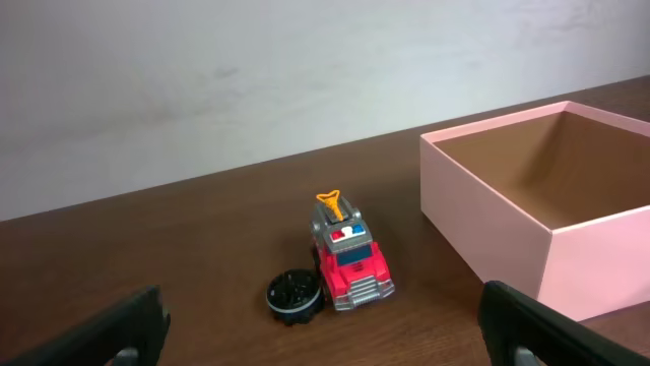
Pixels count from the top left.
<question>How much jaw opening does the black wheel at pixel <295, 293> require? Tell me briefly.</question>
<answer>Something like 53 mm.</answer>
